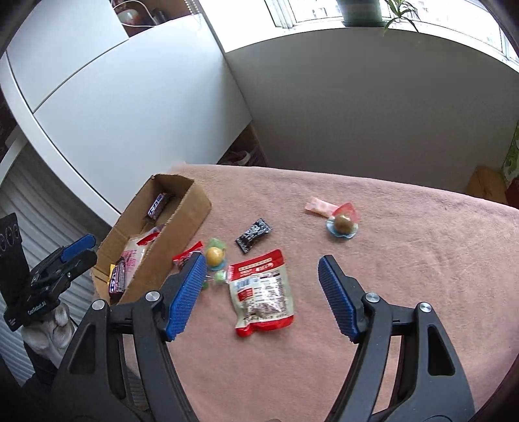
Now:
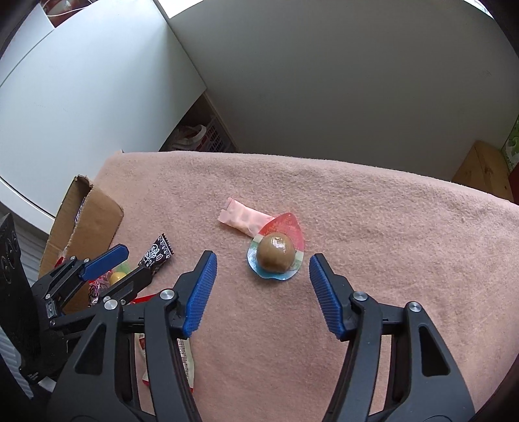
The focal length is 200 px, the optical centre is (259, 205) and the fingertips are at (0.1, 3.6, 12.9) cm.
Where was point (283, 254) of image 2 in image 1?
[349, 222]
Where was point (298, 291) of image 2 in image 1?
[357, 244]
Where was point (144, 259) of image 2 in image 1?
[244, 235]
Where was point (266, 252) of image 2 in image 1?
[340, 222]
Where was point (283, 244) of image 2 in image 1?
[349, 218]
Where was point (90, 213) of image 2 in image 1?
[190, 201]
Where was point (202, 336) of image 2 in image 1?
[296, 280]
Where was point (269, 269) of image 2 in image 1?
[342, 231]
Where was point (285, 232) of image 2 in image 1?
[348, 212]
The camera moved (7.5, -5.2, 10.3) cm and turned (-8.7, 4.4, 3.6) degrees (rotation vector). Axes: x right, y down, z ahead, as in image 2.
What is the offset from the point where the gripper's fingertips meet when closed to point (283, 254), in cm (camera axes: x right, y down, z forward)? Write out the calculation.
In image 1: (349, 222)
Lens distortion: small
Without the rotation = (349, 222) rotated by (8.7, -4.4, -3.6) degrees = (331, 186)
Shift in y = 186 - 254 = -68 px
Pixels from centre = 186 - 205 = -19 px
Depth = (focal length * move down - pixels from centre * move ahead) / shift = (200 * (-5.2) - (-19) * 10.3) / (-68) = (-1040 - (-195.7)) / (-68) = -844.3 / (-68) = 12.4 cm
Right of the camera = (x - centre x) * depth / focal length = (283 - 259) * 12.4 / 200 = 1.5 cm
Down from the camera = (y - centre y) * depth / focal length = (254 - 205) * 12.4 / 200 = 3.0 cm
Offset = (right, down, depth) - fingertips = (1.5, 3.0, 12.4) - (0.1, 3.6, 12.9) = (1.4, -0.6, -0.5) cm
Between the fingers? yes
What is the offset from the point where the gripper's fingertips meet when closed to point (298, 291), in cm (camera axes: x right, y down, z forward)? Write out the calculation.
In image 1: (357, 244)
Lens distortion: large, but it mostly cancels out here
Without the rotation = (357, 244) rotated by (8.7, -4.4, -3.6) degrees = (338, 207)
Shift in y = 207 - 291 = -84 px
Pixels from centre = 207 - 205 = 2 px
Depth = (focal length * move down - pixels from centre * move ahead) / shift = (200 * (-5.2) - 2 * 10.3) / (-84) = (-1040 - 20.6) / (-84) = -1060.6 / (-84) = 12.6 cm
Right of the camera ~ 2.7 cm
Down from the camera ~ 5.9 cm
Offset = (right, down, depth) - fingertips = (2.7, 5.9, 12.6) - (0.1, 3.6, 12.9) = (2.6, 2.3, -0.3) cm
Between the fingers? no
